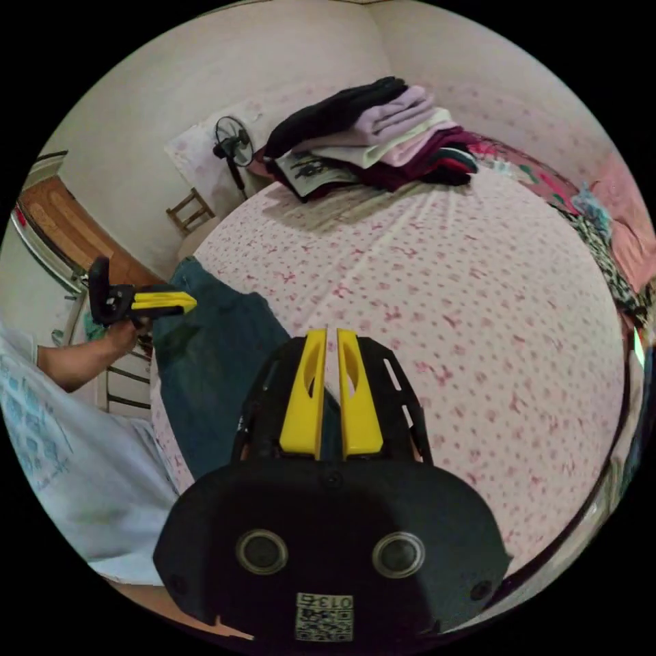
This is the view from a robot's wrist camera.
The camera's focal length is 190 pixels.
### how far away is the spot at (182, 272) from the camera in this shot
A: 0.905 meters B: 0.420 meters
B

### How far from the camera would you say the spot at (263, 229) is?
A: 0.456 meters B: 0.209 meters
A

### How far are the spot at (203, 456) and the spot at (271, 339) from each other?
A: 0.118 meters B: 0.227 meters C: 0.061 meters D: 0.437 meters
B

### Would you say the spot at (203, 456) lies more than 0.5 meters from where the camera is?
A: Yes B: No
B

